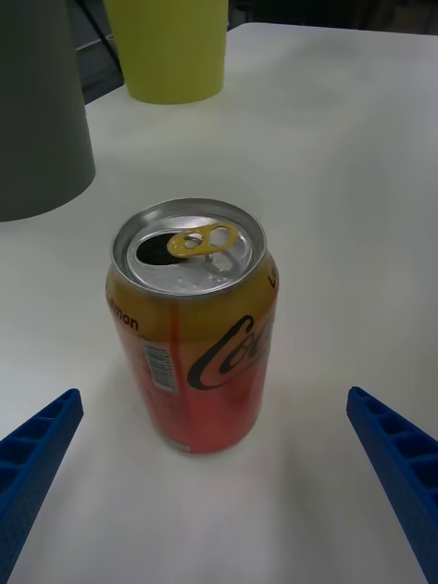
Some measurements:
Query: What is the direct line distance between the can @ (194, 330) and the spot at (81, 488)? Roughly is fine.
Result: 5 in
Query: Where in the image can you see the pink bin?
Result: no pink bin visible
